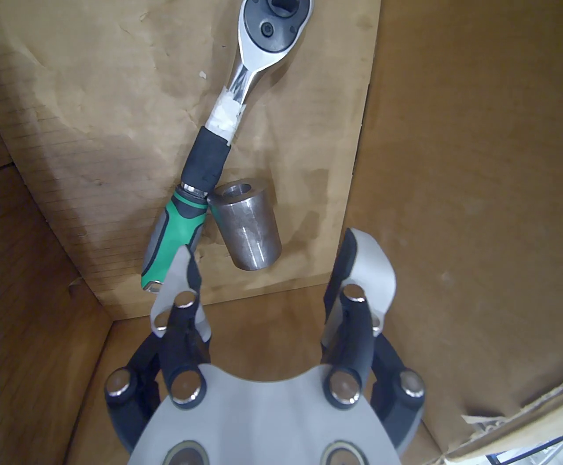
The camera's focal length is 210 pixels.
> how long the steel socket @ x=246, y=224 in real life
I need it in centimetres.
roughly 6.1 cm
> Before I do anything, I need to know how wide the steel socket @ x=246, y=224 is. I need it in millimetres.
roughly 36 mm
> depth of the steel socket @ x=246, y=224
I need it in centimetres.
roughly 12.9 cm
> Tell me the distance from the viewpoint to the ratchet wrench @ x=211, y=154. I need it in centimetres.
roughly 11.9 cm
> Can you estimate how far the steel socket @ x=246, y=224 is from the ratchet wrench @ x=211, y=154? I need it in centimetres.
roughly 4.5 cm
